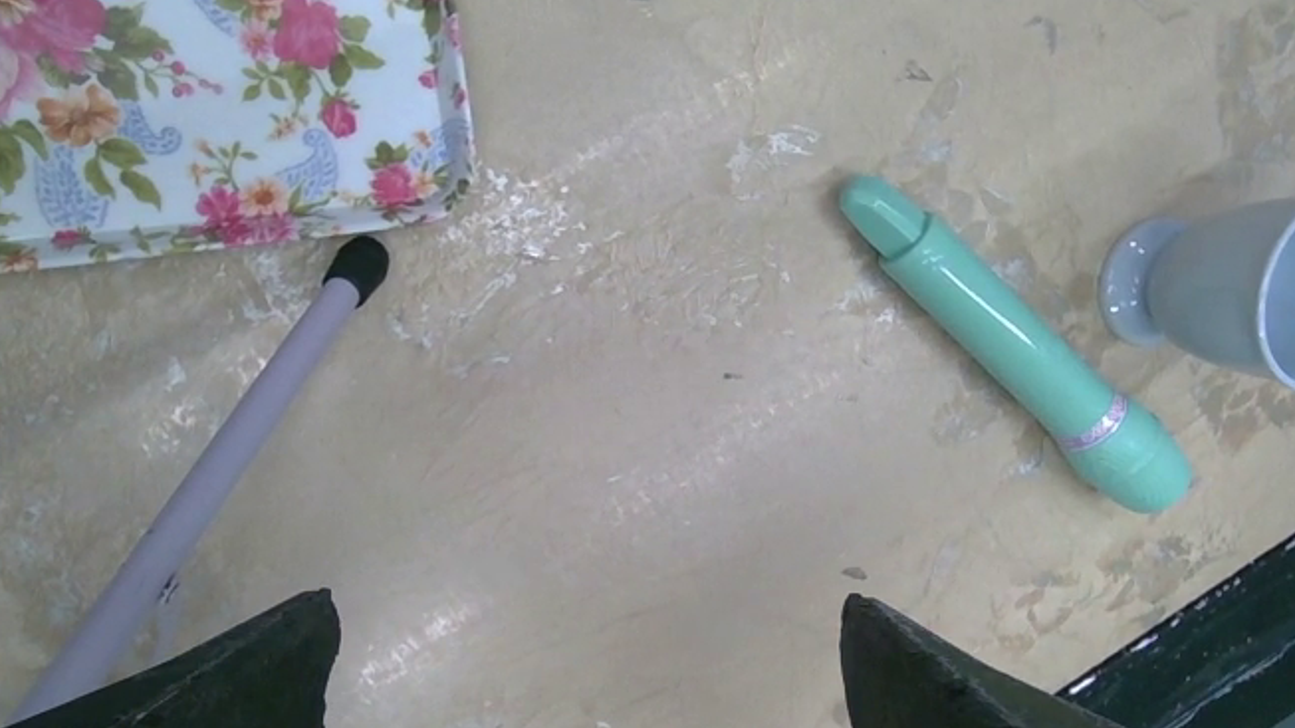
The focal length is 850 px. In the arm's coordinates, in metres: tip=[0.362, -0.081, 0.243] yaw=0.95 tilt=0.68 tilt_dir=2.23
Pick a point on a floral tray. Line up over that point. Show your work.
Floral tray: at (104, 123)
Where the gripper would land: (486, 422)
Gap right in the image ~ -0.135 m
Gap up in the image ~ 0.113 m
Image right, in the arm's axes = (cos(yaw), sin(yaw)) = (cos(0.95), sin(0.95)) = (0.582, 0.813)
Image up, in the arm's axes = (-sin(yaw), cos(yaw)) = (-0.813, 0.582)
Move = gap right * image right + gap up * image up = -0.135 * (0.582, 0.813) + 0.113 * (-0.813, 0.582) = (-0.170, -0.044) m
New position = tip + move = (0.362, -0.081) + (-0.170, -0.044) = (0.192, -0.125) m
Distance to move = sqrt((-0.170)**2 + (-0.044)**2) = 0.176 m
Lined up to begin with (within 0.02 m)? 0.176 >= 0.02, so no
